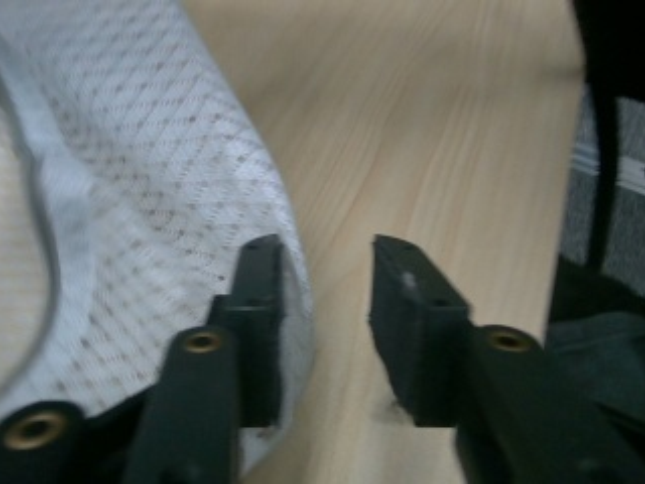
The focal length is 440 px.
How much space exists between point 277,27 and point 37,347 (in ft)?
0.572

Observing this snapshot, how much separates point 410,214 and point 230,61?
10.5 centimetres

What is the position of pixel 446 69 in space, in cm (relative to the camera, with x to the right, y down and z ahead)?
(6.0, -8.4, 21.7)

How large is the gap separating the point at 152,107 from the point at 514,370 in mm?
141

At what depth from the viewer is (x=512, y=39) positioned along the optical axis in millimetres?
239

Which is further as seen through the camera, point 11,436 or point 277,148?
point 277,148

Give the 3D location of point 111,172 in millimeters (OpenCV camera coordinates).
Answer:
(-74, -24, 149)

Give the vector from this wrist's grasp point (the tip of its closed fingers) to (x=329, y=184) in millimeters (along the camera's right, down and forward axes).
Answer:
(1, -30, 55)

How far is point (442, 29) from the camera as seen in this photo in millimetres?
233

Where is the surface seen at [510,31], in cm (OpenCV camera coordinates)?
(10.1, -11.3, 24.2)

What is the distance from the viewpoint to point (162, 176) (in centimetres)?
14.7

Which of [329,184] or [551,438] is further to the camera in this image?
[329,184]

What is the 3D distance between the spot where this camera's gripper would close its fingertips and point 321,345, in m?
0.034

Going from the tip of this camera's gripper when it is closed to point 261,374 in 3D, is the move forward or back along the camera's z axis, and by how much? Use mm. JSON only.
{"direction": "back", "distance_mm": 42}

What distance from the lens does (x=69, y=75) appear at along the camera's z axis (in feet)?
0.516

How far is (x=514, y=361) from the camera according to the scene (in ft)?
0.220

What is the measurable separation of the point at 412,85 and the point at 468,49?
1.83 inches

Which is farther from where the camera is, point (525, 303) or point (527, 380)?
point (525, 303)

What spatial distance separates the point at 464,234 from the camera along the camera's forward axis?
168 millimetres

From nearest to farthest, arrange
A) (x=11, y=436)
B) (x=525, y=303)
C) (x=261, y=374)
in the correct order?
(x=11, y=436) < (x=261, y=374) < (x=525, y=303)

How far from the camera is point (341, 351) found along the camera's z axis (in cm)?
13.7

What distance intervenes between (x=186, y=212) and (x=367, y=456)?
0.296 feet

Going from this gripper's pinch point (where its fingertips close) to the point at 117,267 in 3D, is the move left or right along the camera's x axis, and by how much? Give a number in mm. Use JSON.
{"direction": "left", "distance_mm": 60}

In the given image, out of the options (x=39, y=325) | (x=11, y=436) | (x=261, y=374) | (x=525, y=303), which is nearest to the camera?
(x=11, y=436)

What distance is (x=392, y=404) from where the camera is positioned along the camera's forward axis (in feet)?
0.432

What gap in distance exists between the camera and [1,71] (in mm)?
155
